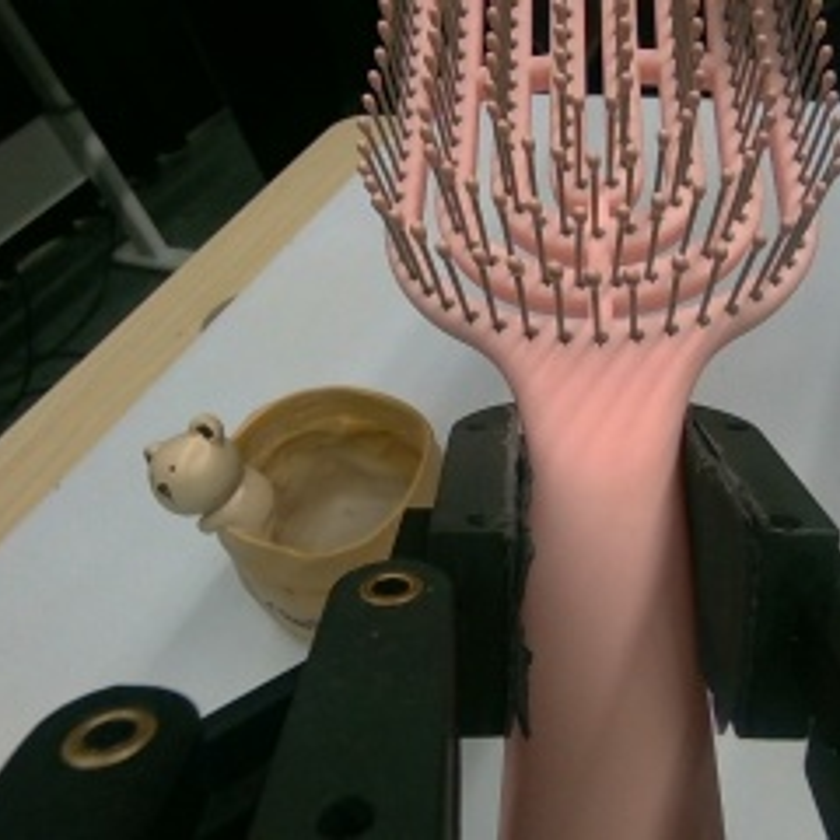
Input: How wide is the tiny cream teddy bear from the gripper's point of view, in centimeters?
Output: 2.3 centimeters.
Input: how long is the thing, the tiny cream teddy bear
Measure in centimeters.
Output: 3.5 centimeters.
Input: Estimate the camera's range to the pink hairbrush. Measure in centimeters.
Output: 9.4 centimeters.
